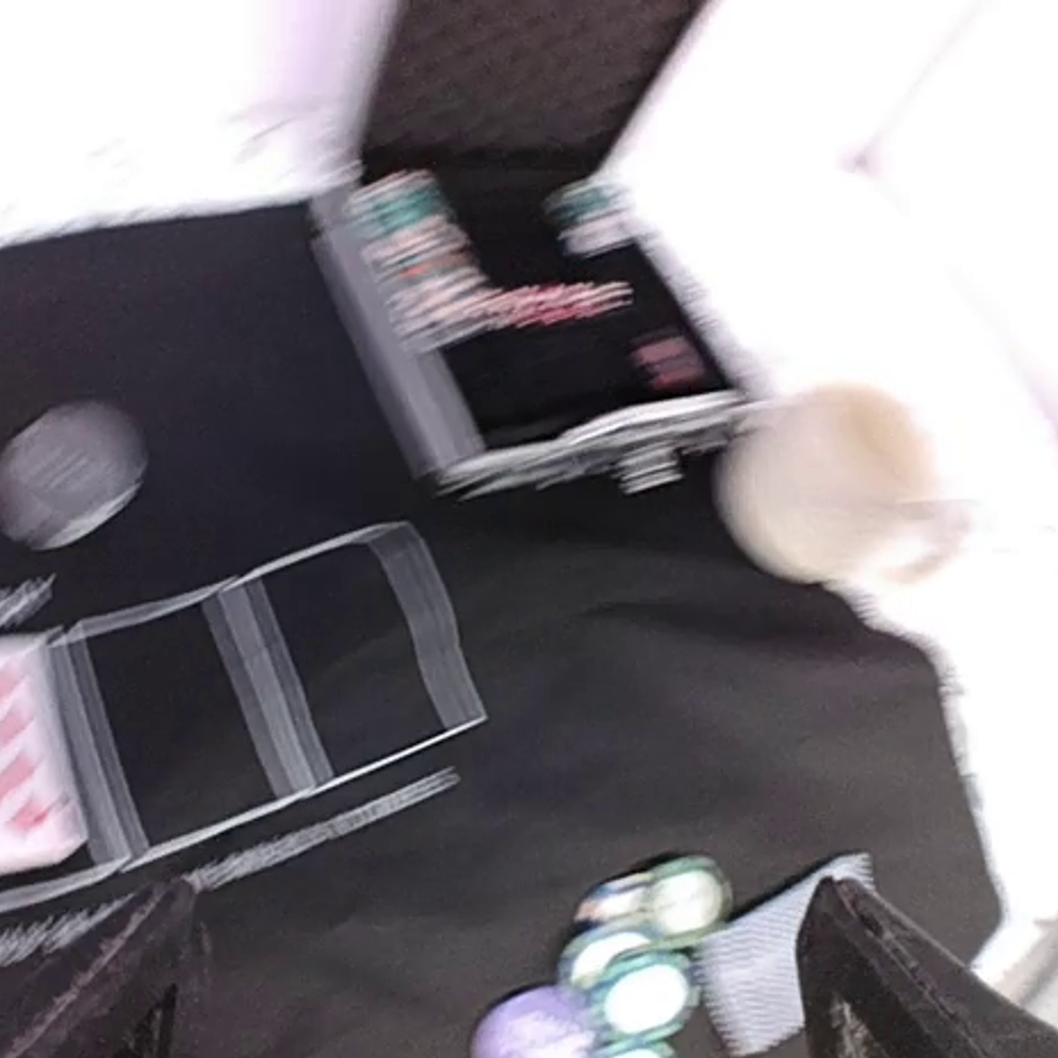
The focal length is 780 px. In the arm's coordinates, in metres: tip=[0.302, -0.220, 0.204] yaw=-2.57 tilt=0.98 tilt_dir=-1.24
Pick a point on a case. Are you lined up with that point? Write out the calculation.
Case: pixel (495, 101)
Going straight down, the gripper lands at: (330, 918)
Gap right in the picture ≈ 0.040 m
Gap up in the picture ≈ 0.420 m
Picture right, in the arm's axes = (cos(yaw), sin(yaw)) = (cos(-2.57), sin(-2.57)) = (-0.841, -0.541)
Picture up, in the arm's axes = (-sin(yaw), cos(yaw)) = (0.541, -0.841)
Move = gap right · picture right + gap up · picture up = 0.040 · (-0.841, -0.541) + 0.420 · (0.541, -0.841) = (0.194, -0.375) m
Goal = tip + move = (0.302, -0.220) + (0.194, -0.375) = (0.496, -0.595) m
Distance to move = √(0.194² + (-0.375)²) = 0.422 m
Lined up (within 0.02 m)? 0.422 ≥ 0.02, so no
